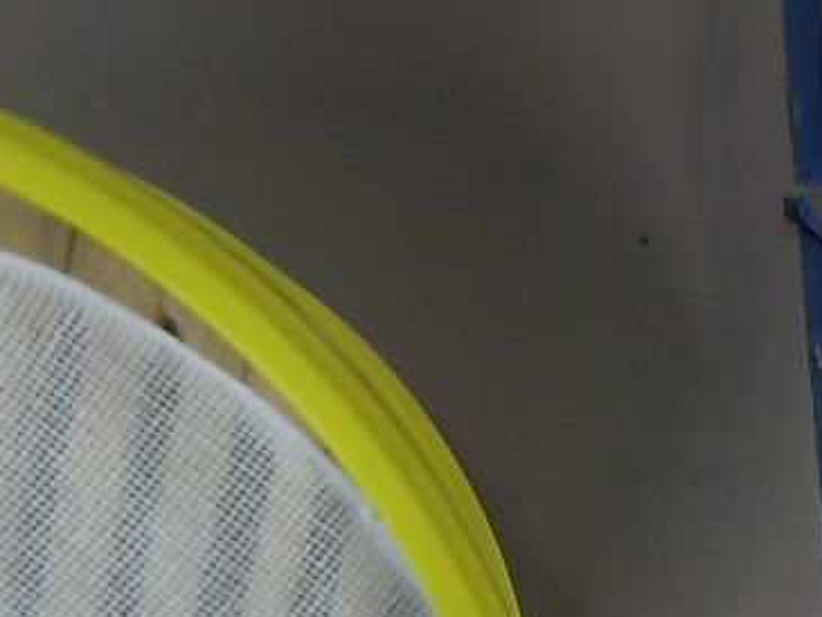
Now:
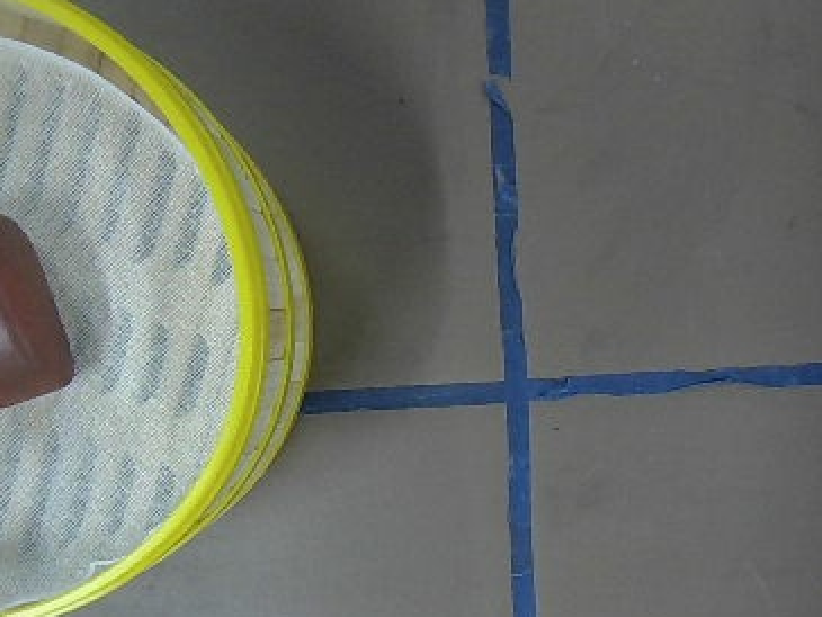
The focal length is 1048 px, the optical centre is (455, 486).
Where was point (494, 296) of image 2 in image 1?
[818, 564]
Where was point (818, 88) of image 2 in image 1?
out of view
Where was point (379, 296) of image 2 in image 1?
[618, 581]
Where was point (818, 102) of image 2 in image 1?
out of view
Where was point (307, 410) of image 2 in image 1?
out of view
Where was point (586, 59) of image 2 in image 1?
out of view
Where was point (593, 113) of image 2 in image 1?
out of view
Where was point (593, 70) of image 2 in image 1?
out of view
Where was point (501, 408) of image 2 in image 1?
out of view
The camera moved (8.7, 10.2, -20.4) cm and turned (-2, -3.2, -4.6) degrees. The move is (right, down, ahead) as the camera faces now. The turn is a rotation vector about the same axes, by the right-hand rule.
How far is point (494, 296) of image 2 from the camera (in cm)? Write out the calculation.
In image 1: (818, 564)
Lens distortion: small
With the camera's turn undone = (818, 564) rotated by (2, 3.2, 4.6) degrees = (878, 560)
Parallax in x = 878 - 494 = 384 px
Pixels from centre = 878 - 455 = 423 px
Depth = (focal length * move right - pixels from centre * move ahead) / parallax = (1048 * 8.7 - 423 * (-20.4)) / 384 = (9117.6 - (-8629.2)) / 384 = 17746.8 / 384 = 46.2 cm
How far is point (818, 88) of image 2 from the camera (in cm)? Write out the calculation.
In image 1: out of view, so can't triangulate
Estimated depth ~ 44.6 cm
